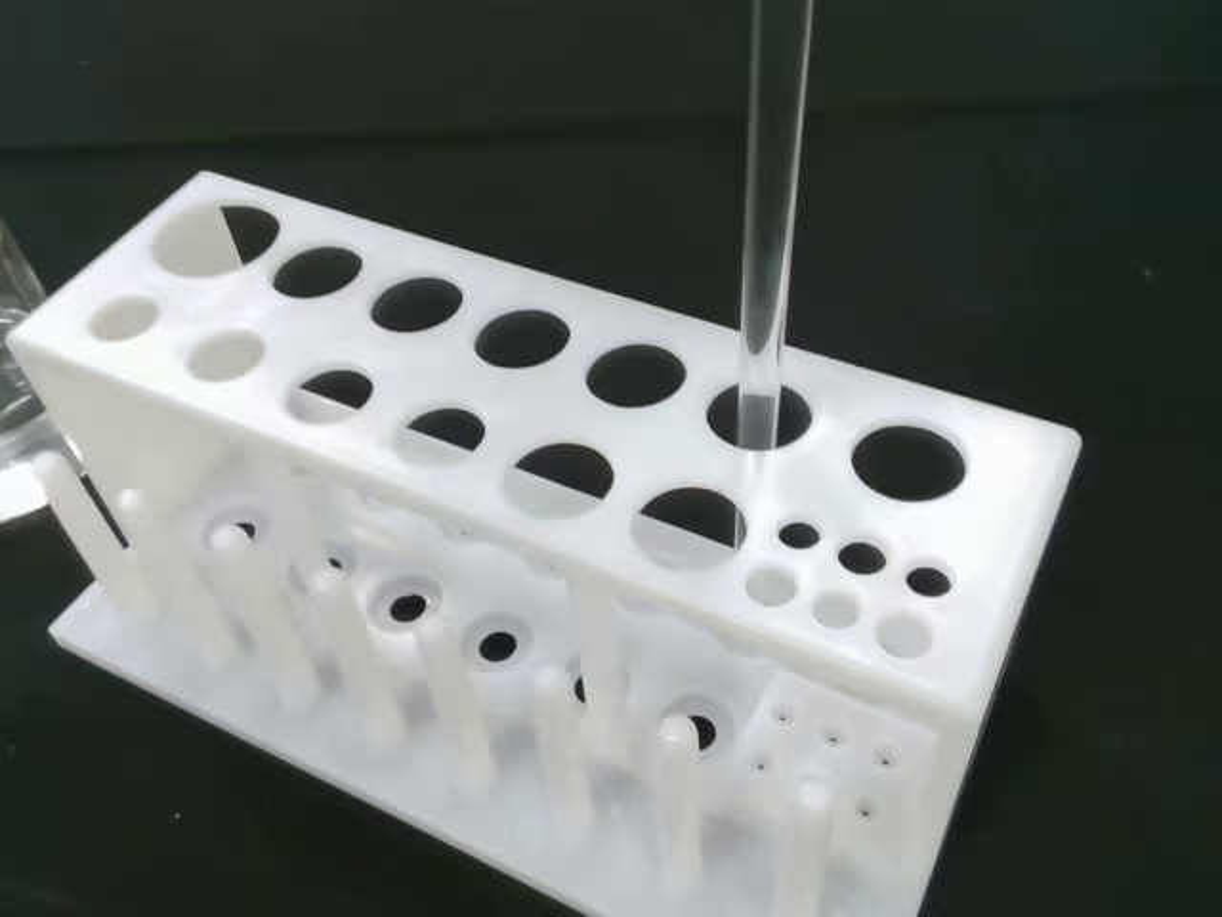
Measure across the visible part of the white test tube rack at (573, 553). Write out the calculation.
Actual size: about 13.2 cm
Edges: (417, 825), (578, 285)
Apparent size = sqrt((578 - 417)^2 + (825 - 285)^2) = 563 px
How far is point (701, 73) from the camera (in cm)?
48.9
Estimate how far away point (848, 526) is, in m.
0.218
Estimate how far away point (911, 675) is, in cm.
19.7
